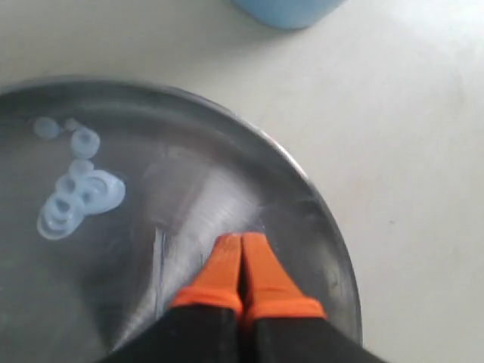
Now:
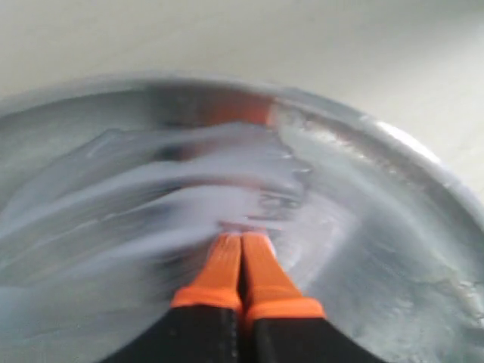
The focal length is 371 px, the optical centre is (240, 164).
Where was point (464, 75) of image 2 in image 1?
[257, 78]
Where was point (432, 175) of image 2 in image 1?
[250, 133]
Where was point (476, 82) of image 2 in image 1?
[265, 82]
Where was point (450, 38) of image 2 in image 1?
[243, 59]
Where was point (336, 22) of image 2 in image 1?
[177, 53]
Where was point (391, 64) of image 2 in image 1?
[213, 74]
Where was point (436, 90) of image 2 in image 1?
[243, 87]
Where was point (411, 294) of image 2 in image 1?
[255, 211]
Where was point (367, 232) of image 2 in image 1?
[218, 172]
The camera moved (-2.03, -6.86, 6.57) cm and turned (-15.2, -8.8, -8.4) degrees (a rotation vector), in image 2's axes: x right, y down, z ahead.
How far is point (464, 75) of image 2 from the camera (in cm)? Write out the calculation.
In image 1: (257, 78)
Lens distortion: small
Corrected for the turn = (257, 78) rotated by (15.2, 8.8, 8.4) degrees = (342, -30)
Disparity in x = 342 - 464 = -122 px
Pixels from centre = 342 - 240 = 102 px
Depth = (focal length · move right - pixels from centre · move ahead) / disparity = (371 · (-2.03) - 102 · 6.57) / (-122) = (-753.13 - 670.14) / (-122) = -1423.27 / (-122) = 11.7 cm
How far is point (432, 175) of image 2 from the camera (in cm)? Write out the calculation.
In image 1: (250, 133)
Lens distortion: small
Corrected for the turn = (250, 133) rotated by (15.2, 8.8, 8.4) degrees = (323, 34)
Disparity in y = 34 - 175 = -141 px
Pixels from centre = 34 - 164 = -130 px
Depth = (focal length · move down - pixels from centre · move ahead) / disparity = (371 · (-6.86) - (-130) · 6.57) / (-141) = (-2545.06 - (-854.1)) / (-141) = -1690.96 / (-141) = 12.0 cm
